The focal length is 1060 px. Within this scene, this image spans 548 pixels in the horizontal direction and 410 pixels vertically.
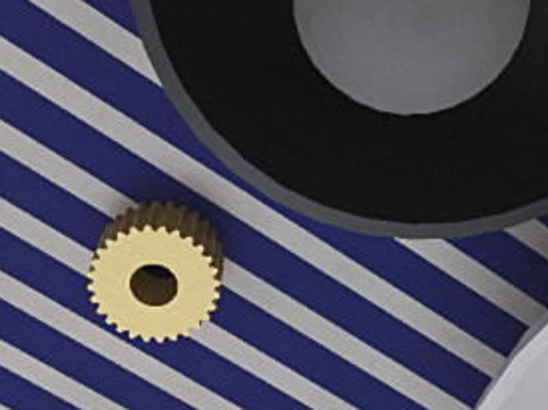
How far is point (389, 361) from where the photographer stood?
0.784ft

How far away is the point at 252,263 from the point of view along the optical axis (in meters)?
0.230

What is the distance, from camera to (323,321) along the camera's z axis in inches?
9.26

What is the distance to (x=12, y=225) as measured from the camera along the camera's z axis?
0.228 meters

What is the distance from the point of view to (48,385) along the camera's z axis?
24.4cm

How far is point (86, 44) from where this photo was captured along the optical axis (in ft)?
0.694

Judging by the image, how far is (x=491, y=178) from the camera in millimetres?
192
